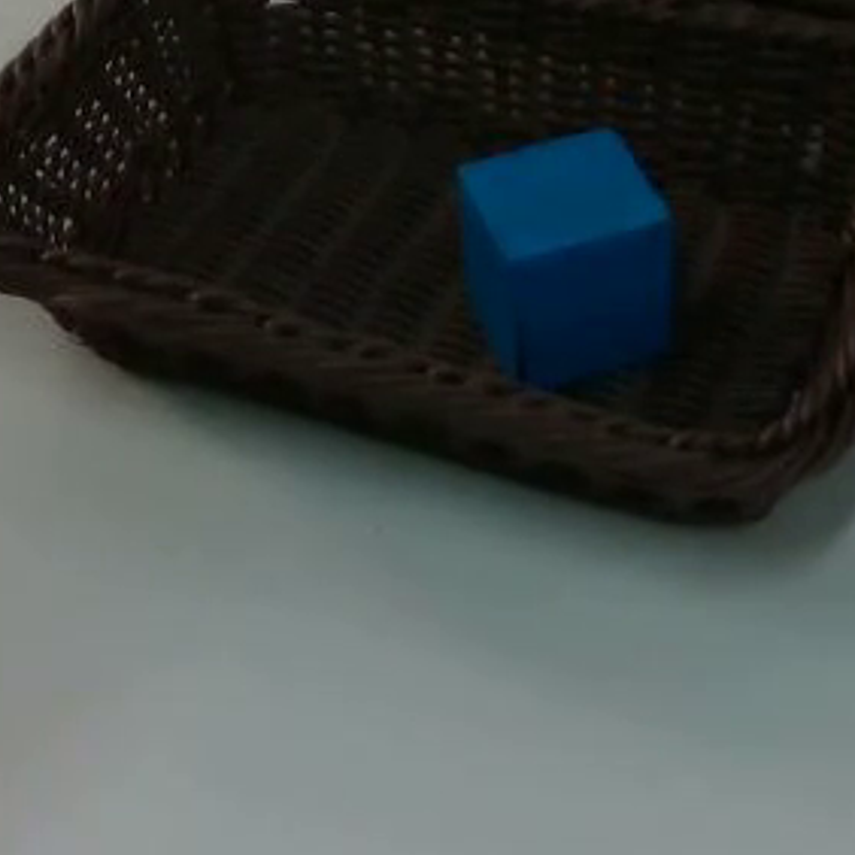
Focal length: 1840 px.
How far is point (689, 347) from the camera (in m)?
0.553
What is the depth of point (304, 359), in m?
0.495
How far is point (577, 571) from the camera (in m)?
0.517
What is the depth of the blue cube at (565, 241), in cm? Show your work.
Real span ~ 6.9 cm
Edges: (541, 143), (599, 375)
Apparent span = sqrt((599 - 541)**2 + (375 - 143)**2) = 239 px
Depth = focal length * real span / apparent span = 1840 * 6.9 / 239 = 53.1 cm
